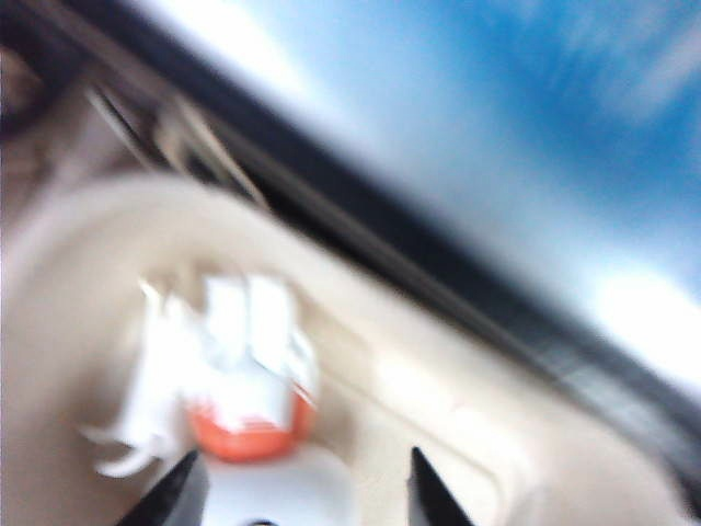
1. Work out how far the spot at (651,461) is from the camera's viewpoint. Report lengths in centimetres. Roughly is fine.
That's 12 cm.
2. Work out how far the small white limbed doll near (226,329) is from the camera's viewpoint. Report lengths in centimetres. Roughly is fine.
That's 15 cm.
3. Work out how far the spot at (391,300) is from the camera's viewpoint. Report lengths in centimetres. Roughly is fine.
That's 13 cm.
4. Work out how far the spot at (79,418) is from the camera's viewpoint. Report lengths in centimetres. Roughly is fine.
That's 15 cm.
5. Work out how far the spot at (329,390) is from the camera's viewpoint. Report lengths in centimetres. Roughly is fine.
That's 17 cm.
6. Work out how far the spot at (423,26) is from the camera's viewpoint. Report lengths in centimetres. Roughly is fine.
That's 15 cm.
